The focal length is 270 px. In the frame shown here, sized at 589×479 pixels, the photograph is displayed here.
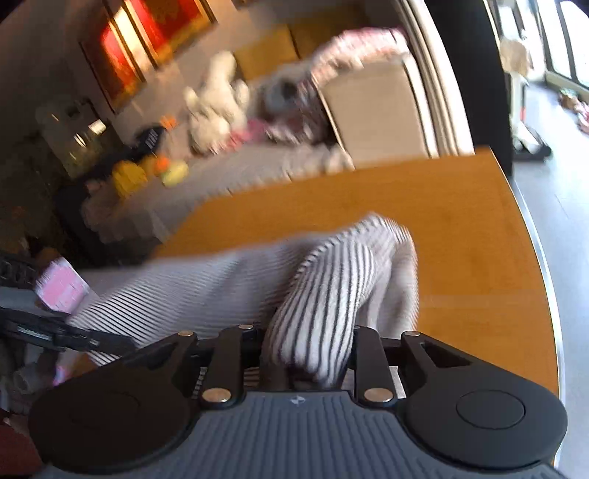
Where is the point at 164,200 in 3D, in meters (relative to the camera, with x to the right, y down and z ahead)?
(-0.652, -0.243, 1.217)

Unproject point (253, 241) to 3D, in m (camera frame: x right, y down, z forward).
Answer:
(-0.060, -0.012, 0.369)

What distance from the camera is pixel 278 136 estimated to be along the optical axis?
91.4 centimetres

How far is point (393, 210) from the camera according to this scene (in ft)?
0.97

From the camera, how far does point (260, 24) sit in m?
1.16

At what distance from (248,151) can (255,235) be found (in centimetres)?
82.1

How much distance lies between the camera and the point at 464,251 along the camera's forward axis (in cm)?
21.1

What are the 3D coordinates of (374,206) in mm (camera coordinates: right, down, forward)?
(93, -52, 316)

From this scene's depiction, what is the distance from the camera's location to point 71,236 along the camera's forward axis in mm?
1909

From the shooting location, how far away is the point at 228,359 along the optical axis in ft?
0.23

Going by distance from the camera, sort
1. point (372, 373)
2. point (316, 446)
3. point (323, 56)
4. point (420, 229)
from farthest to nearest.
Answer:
point (323, 56)
point (420, 229)
point (372, 373)
point (316, 446)

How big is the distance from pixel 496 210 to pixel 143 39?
2.41 m

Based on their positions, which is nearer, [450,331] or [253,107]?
[450,331]

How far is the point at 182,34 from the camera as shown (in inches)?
51.56

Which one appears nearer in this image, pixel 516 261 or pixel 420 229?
pixel 516 261

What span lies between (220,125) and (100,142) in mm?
1941

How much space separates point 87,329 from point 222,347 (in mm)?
151

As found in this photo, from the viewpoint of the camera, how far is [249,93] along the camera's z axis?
3.953ft

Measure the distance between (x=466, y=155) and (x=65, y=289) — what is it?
4.043 feet

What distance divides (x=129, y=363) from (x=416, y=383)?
0.267ft

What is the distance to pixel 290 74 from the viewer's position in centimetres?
107.6

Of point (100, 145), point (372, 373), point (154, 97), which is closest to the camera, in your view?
point (372, 373)
